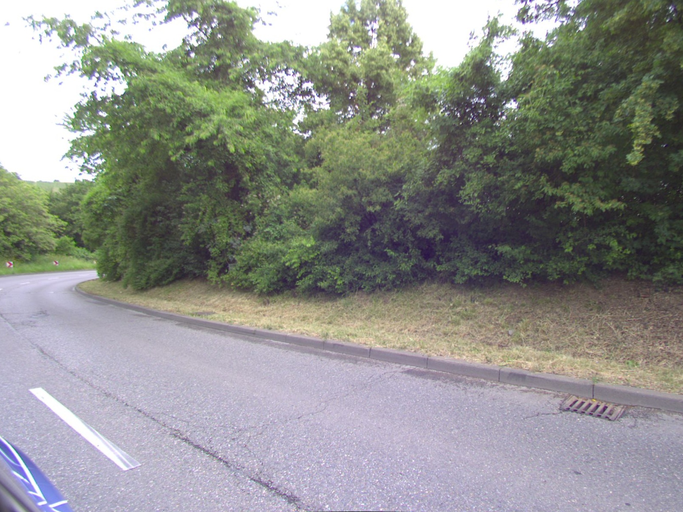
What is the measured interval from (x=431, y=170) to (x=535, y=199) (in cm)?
212

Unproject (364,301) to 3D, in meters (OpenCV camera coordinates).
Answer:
(0.52, 0.97, 9.41)

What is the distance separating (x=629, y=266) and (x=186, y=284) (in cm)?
1496

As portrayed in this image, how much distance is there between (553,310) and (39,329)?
10.7 m

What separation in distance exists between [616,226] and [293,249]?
7.45 metres

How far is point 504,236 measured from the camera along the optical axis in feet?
25.9

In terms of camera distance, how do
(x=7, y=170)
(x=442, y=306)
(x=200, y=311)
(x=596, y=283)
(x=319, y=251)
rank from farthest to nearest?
1. (x=7, y=170)
2. (x=200, y=311)
3. (x=319, y=251)
4. (x=442, y=306)
5. (x=596, y=283)

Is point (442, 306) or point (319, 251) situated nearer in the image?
point (442, 306)

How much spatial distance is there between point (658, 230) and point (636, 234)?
30 centimetres

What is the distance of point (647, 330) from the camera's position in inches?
221

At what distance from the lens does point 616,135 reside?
18.2 ft

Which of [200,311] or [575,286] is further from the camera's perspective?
[200,311]

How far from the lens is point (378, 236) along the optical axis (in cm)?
994

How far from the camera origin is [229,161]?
43.8ft

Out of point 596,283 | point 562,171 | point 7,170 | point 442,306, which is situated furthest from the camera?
point 7,170

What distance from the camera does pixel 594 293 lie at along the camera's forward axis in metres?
6.59

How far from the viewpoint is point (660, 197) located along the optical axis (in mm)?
6962

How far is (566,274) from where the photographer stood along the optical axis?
710 centimetres

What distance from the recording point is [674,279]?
6080 millimetres

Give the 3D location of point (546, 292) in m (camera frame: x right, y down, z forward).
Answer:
(3.47, 0.60, 7.07)

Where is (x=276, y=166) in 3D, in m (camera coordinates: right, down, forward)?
(-2.10, -2.83, 13.93)

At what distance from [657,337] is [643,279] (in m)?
1.37

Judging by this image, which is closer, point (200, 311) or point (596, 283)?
point (596, 283)
